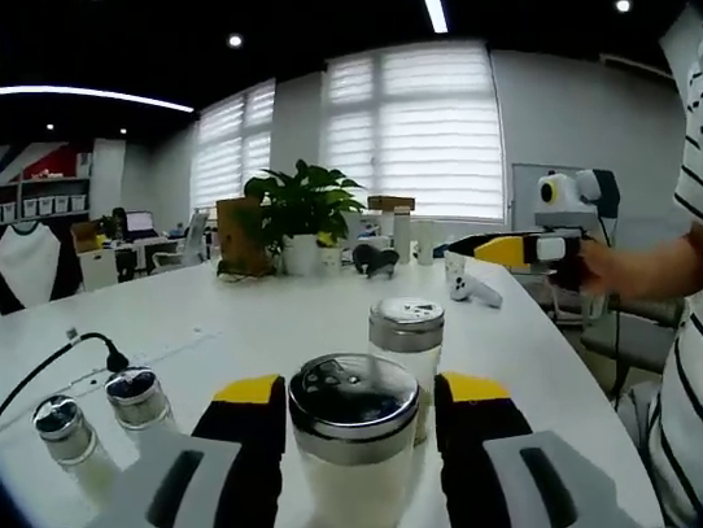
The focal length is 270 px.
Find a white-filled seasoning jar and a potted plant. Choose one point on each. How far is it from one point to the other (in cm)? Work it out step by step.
White-filled seasoning jar: at (352, 402), depth ~ 9.0 cm
Potted plant: at (306, 203), depth ~ 78.3 cm
Offset in the image plane ~ 26.8 cm
Depth offset = 78.3 - 9.0 = 69.3 cm
Total distance = sqrt(offset in the image plane**2 + depth offset**2) = sqrt(26.8**2 + 69.3**2) = 74.3 cm
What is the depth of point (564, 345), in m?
0.322
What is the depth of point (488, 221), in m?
2.081
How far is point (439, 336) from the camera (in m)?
0.177
